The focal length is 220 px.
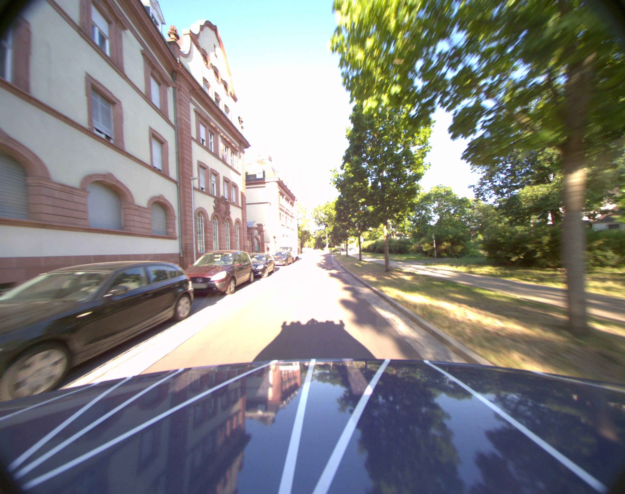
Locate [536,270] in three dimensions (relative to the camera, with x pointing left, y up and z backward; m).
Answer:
(-8.95, -0.85, -8.82)

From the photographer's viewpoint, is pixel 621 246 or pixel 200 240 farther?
pixel 200 240

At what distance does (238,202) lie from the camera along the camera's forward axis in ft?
83.7

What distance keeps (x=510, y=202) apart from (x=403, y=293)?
141 ft

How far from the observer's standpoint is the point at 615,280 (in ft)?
21.3

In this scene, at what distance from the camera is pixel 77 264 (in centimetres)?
858

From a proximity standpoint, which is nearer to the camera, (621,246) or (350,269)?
(621,246)

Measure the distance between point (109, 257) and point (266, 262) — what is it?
289 inches

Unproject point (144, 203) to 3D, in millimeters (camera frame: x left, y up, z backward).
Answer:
(9745, 2619, -12604)

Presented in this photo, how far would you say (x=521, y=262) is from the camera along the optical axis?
8529mm

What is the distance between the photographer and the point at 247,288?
32.6 ft

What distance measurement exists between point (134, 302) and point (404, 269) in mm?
12989

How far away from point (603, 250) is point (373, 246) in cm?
3232

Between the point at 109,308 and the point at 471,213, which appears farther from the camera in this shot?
the point at 471,213

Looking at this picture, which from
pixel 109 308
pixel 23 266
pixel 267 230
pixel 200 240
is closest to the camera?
pixel 109 308

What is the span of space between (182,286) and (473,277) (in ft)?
35.3

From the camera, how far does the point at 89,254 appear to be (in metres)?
9.12

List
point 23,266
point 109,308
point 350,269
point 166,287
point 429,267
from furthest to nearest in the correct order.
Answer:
point 350,269, point 429,267, point 23,266, point 166,287, point 109,308

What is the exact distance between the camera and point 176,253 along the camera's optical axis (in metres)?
15.9

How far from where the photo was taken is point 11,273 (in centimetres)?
657

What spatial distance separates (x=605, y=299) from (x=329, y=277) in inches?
381

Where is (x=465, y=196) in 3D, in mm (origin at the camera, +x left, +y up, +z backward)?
(-48714, 17015, -70469)

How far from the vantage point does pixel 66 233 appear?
8.19 metres
